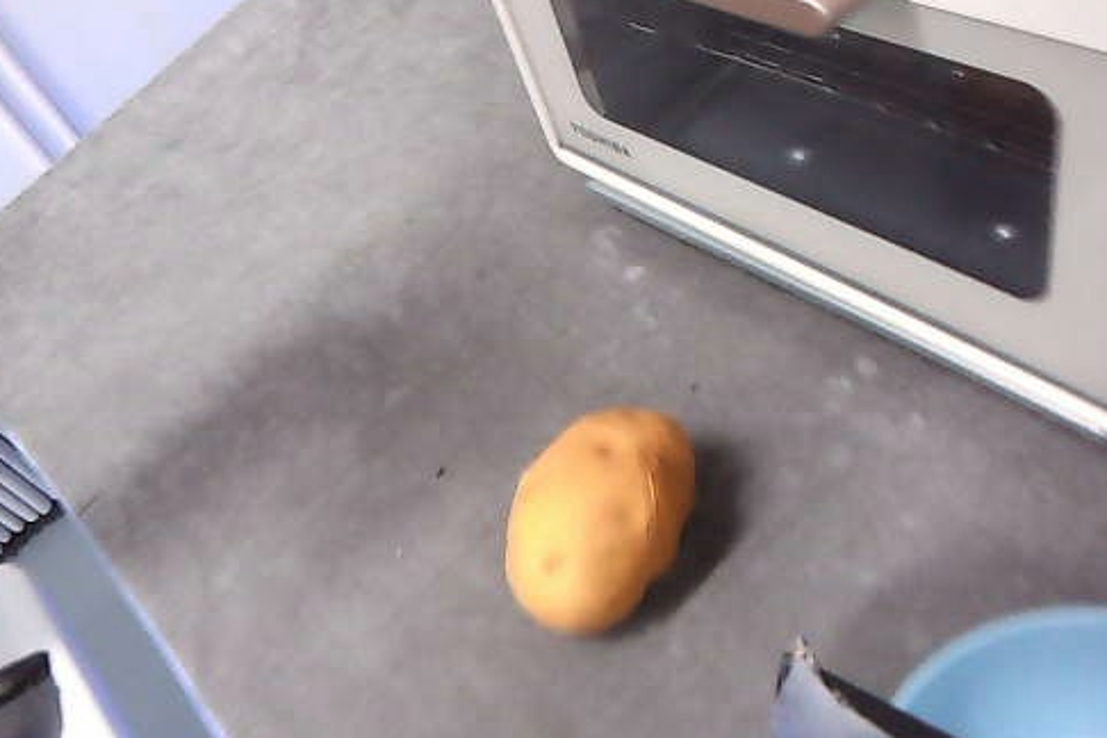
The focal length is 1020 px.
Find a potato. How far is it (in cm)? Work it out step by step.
Location: (600, 518)
Edges: (559, 632), (634, 408)
Size in the image = √((634 − 559)² + (632 − 408)²) = 236 px
Physical size ≈ 9.2 cm
Distance from the camera = focal length × physical size ÷ size in the image = 1020 × 9.2 ÷ 236 = 39.8 cm
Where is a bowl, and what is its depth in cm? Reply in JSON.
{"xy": [1042, 702], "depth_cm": 31.7}
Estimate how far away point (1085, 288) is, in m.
0.310
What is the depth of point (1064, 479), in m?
0.371
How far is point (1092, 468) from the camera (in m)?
0.370
